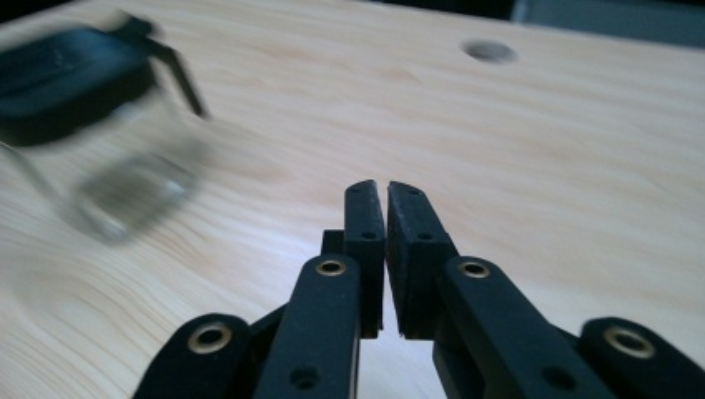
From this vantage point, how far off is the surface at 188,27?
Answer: ~0.503 m.
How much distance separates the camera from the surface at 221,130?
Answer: ~0.329 m.
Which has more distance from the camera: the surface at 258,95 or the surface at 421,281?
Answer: The surface at 258,95.
